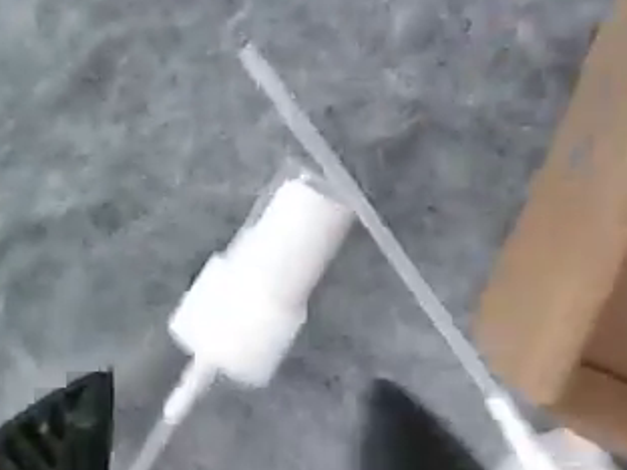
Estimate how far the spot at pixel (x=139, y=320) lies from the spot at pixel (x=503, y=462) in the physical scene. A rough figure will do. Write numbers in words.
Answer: eight centimetres
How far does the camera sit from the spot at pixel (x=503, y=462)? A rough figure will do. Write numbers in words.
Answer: twenty centimetres
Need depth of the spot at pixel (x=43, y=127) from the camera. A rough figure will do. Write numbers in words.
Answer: nineteen centimetres
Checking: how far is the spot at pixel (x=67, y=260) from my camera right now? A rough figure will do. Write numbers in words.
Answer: twenty centimetres
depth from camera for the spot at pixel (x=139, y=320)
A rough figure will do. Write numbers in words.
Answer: twenty centimetres
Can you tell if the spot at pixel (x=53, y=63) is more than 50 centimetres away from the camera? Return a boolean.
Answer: false
